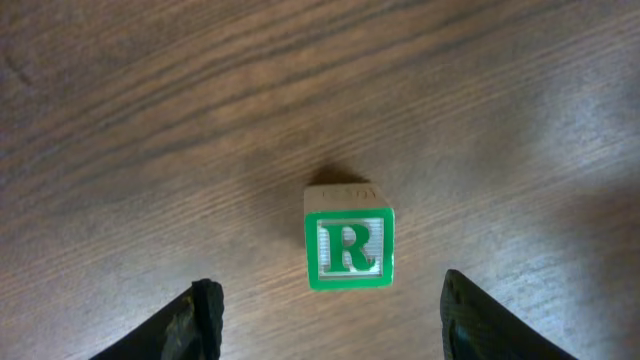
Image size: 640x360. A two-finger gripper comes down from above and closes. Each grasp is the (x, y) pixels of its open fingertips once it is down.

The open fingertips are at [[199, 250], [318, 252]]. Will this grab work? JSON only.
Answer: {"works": false, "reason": "finger_hits_object"}

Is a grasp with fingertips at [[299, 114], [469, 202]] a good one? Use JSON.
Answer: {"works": false, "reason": "slips"}

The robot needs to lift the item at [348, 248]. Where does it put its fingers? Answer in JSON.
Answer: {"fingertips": [[280, 223], [407, 221]]}

